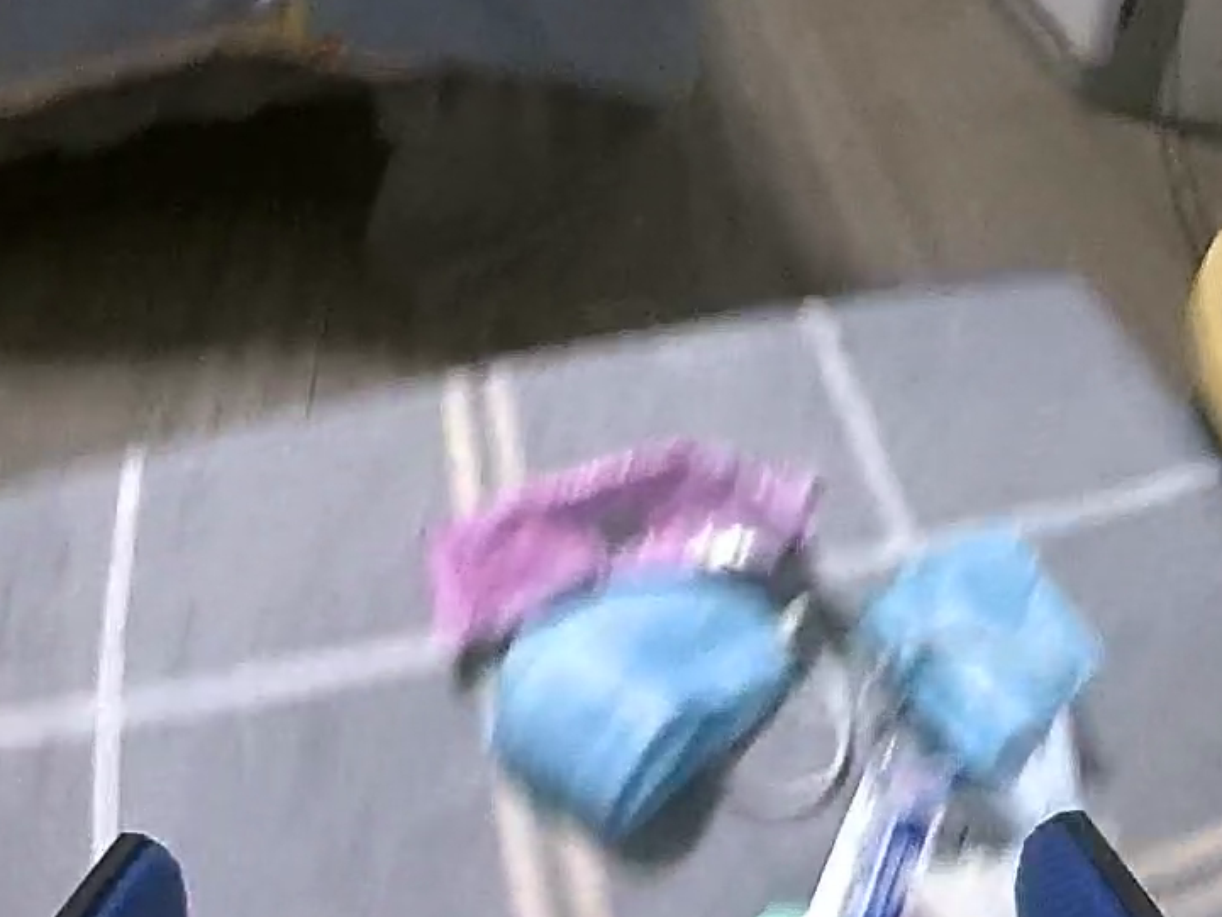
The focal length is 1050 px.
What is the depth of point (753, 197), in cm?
81.6
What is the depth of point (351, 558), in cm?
32.0
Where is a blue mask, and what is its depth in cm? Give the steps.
Position in the image: (638, 685)
Edges: (567, 602), (710, 766)
Apparent size = √((710 - 567)² + (766 - 602)²) = 218 px
Actual size ≈ 5.8 cm
Distance from the camera = focal length · actual size / apparent size = 1050 · 5.8 / 218 = 27.9 cm
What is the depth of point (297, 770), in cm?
27.9
